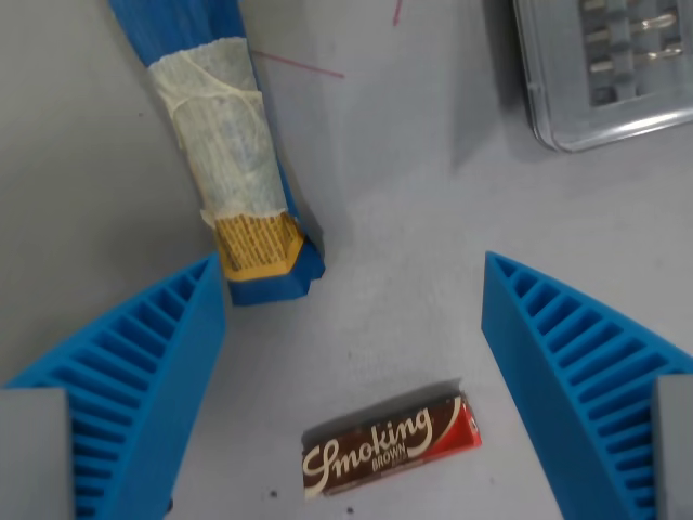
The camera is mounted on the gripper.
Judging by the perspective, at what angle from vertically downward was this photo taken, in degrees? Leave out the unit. 22
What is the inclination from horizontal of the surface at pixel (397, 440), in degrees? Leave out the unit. 65
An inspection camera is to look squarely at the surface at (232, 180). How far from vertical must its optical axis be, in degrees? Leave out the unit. 7
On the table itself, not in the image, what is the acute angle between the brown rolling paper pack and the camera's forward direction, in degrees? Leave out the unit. 71
